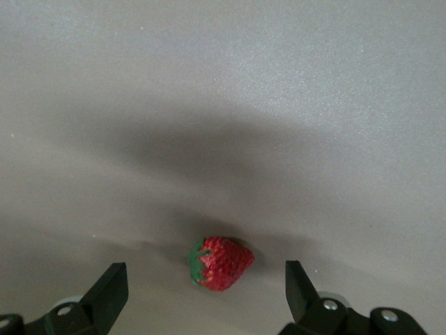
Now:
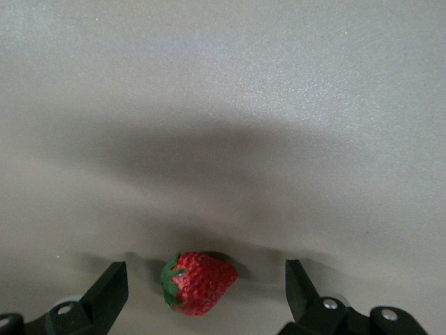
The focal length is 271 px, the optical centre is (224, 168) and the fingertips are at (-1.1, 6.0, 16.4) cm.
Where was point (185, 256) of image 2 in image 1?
[210, 239]
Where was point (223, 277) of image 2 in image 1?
[243, 259]
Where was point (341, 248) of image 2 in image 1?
[346, 239]
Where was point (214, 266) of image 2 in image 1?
[236, 250]
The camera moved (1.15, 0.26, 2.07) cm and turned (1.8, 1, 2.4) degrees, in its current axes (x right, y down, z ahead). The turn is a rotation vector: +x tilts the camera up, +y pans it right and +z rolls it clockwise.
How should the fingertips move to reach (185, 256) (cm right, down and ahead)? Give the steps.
Same point in image 1: (210, 239)
Lens distortion: small
Corrected for the turn = (210, 239) rotated by (-1.8, -1, -2.4) degrees = (208, 249)
Disparity in x = 208 - 185 = 23 px
Pixels from centre = 208 - 224 = -16 px
Depth = (focal length * move right - pixels from centre * move ahead) / disparity = (271 * 1.15 - (-16) * 2.07) / 23 = (311.65 - (-33.12)) / 23 = 344.77 / 23 = 15.0 cm
Right of the camera = (x - centre x) * depth / focal length = (185 - 224) * 15.0 / 271 = -2.2 cm
Down from the camera = (y - centre y) * depth / focal length = (256 - 168) * 15.0 / 271 = 4.9 cm
From the fingertips = (right, down, depth) - fingertips = (-2.2, 4.9, 15.0) - (-1.1, 6.0, 16.4) = (-1.1, -1.1, -1.4) cm
Between the fingers? maybe
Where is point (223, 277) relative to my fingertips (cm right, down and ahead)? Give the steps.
Same point in image 1: (243, 259)
Lens distortion: small
Corrected for the turn = (243, 259) rotated by (-1.8, -1, -2.4) degrees = (242, 268)
Disparity in x = 242 - 223 = 19 px
Pixels from centre = 242 - 224 = 18 px
Depth = (focal length * move right - pixels from centre * move ahead) / disparity = (271 * 1.15 - 18 * 2.07) / 19 = (311.65 - 37.26) / 19 = 274.39 / 19 = 14.4 cm
Right of the camera = (x - centre x) * depth / focal length = (223 - 224) * 14.4 / 271 = -0.1 cm
Down from the camera = (y - centre y) * depth / focal length = (277 - 168) * 14.4 / 271 = 5.8 cm
From the fingertips = (right, down, depth) - fingertips = (-0.1, 5.8, 14.4) - (-1.1, 6.0, 16.4) = (1.0, -0.2, -2.0) cm
Between the fingers? yes
